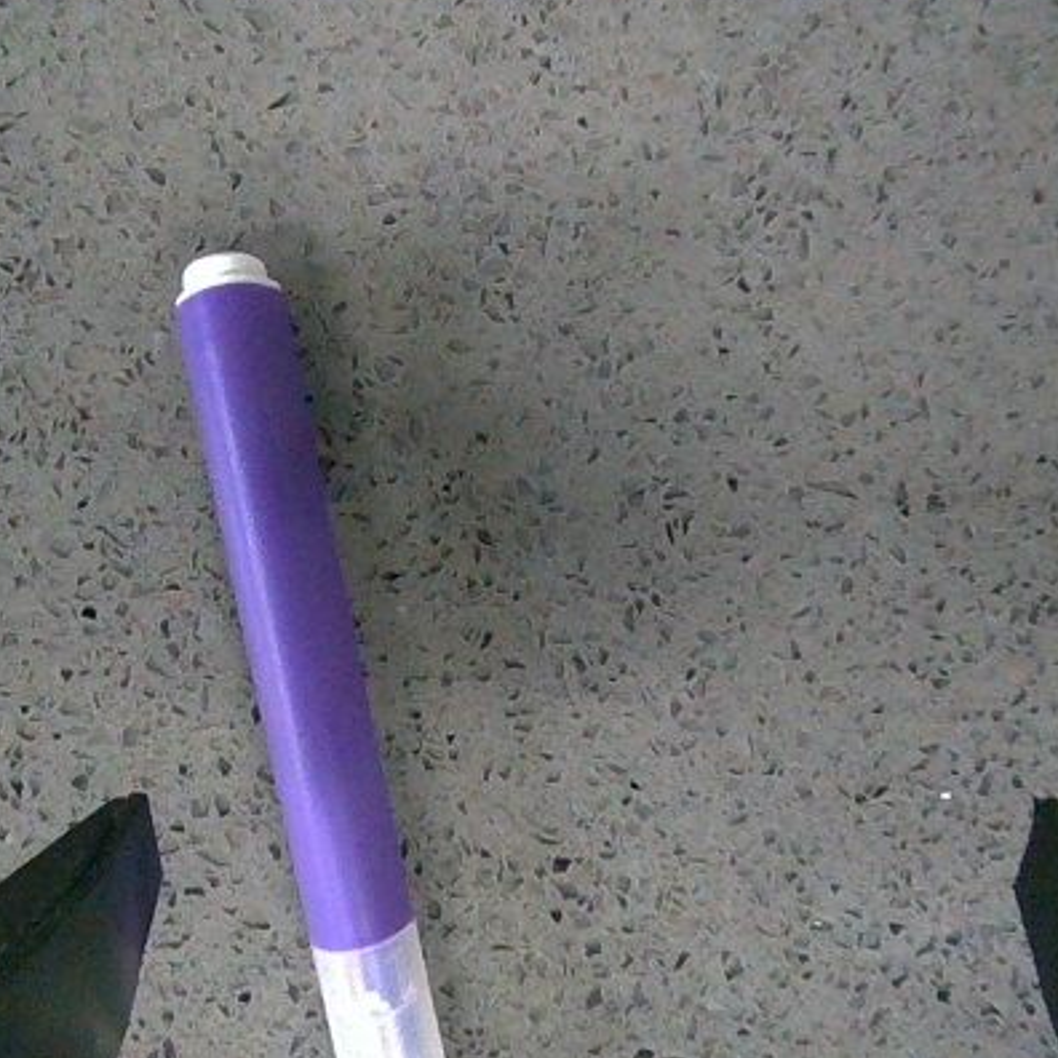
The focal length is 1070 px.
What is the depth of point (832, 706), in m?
0.166
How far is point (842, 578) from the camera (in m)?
0.167
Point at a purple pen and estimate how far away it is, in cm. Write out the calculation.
Location: (233, 319)
Endpoints: (265, 734), (370, 712)
Size in the image = √((370 - 265)² + (734 - 712)²) = 107 px
True size ≈ 1.5 cm
Depth = focal length · true size / size in the image = 1070 · 1.5 / 107 = 15.0 cm
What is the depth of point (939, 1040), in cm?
16.4
